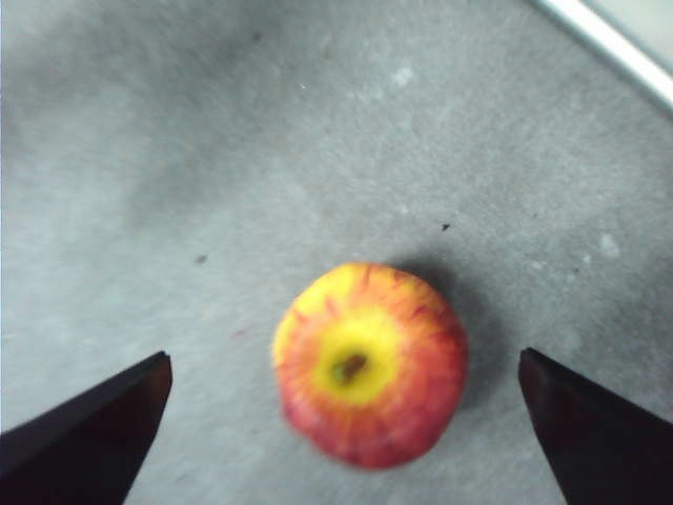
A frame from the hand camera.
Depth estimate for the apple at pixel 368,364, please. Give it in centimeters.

16 centimeters

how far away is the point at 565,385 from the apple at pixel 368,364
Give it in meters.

0.07 meters

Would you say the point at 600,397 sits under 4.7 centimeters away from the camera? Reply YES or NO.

NO

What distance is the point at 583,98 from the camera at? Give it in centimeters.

22 centimeters

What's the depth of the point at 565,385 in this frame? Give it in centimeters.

10 centimeters

